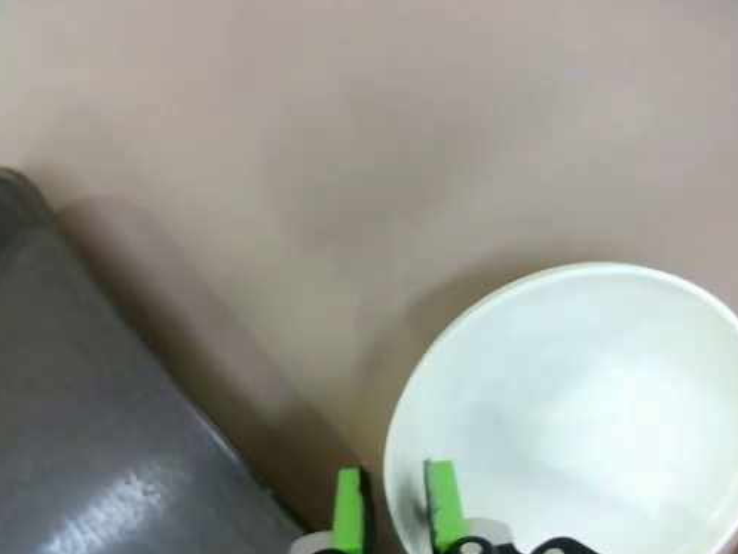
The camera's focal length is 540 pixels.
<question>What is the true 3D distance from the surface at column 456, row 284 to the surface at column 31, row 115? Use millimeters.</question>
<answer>171 mm</answer>
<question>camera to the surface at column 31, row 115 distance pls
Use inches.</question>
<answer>6.7 in</answer>
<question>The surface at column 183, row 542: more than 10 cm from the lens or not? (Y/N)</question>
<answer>Y</answer>
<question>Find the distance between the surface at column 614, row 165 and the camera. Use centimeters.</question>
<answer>18.0 cm</answer>
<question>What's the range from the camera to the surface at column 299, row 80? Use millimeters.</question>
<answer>174 mm</answer>
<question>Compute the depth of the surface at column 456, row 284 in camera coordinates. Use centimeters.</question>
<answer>18.4 cm</answer>
